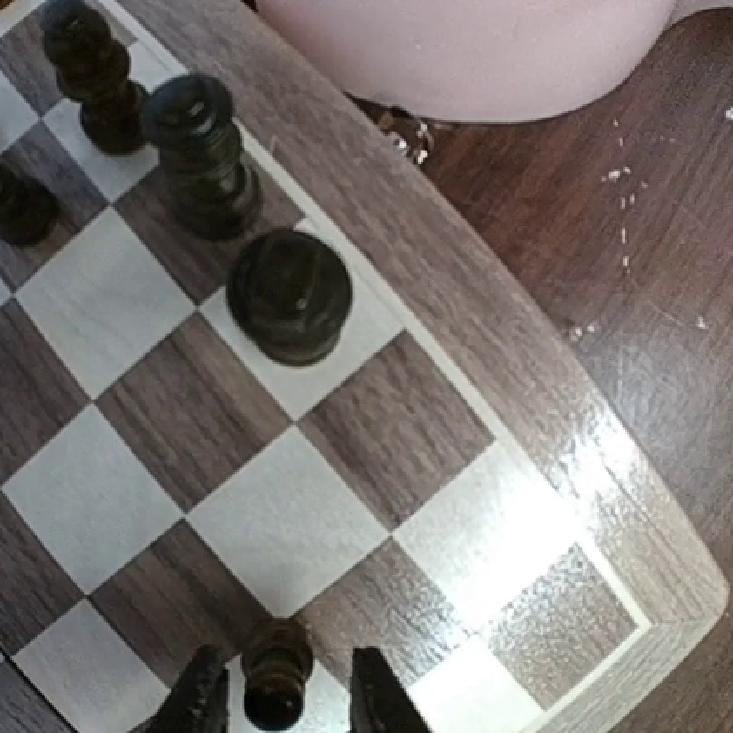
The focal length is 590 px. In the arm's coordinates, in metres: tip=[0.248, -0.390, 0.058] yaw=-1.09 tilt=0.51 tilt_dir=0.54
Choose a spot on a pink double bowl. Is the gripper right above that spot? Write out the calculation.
Pink double bowl: at (467, 28)
Where the gripper would land: (290, 667)
Error right in the picture ≈ 0.038 m
Error up in the picture ≈ 0.130 m
Picture right, in the arm's axes = (cos(yaw), sin(yaw)) = (cos(-1.09), sin(-1.09)) = (0.462, -0.887)
Picture up, in the arm's axes = (-sin(yaw), cos(yaw)) = (0.887, 0.462)
Move = error right × picture right + error up × picture up = 0.038 × (0.462, -0.887) + 0.130 × (0.887, 0.462) = (0.133, 0.026) m
New position = tip + move = (0.248, -0.390) + (0.133, 0.026) = (0.381, -0.364) m
Length of the move = √(0.133² + 0.026²) = 0.136 m
Lined up (within 0.02 m)? 0.136 ≥ 0.02, so no
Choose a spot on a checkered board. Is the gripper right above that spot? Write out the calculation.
Checkered board: at (18, 477)
Where the gripper would land: (290, 667)
Error right in the picture ≈ -0.061 m
Error up in the picture ≈ 0.031 m
Picture right, in the arm's axes = (cos(yaw), sin(yaw)) = (cos(-1.09), sin(-1.09)) = (0.462, -0.887)
Picture up, in the arm's axes = (-sin(yaw), cos(yaw)) = (0.887, 0.462)
Move = error right × picture right + error up × picture up = -0.061 × (0.462, -0.887) + 0.031 × (0.887, 0.462) = (-0.001, 0.068) m
New position = tip + move = (0.248, -0.390) + (-0.001, 0.068) = (0.247, -0.322) m
Length of the move = √((-0.001)² + 0.068²) = 0.068 m
Lined up (within 0.02 m)? 0.068 ≥ 0.02, so no
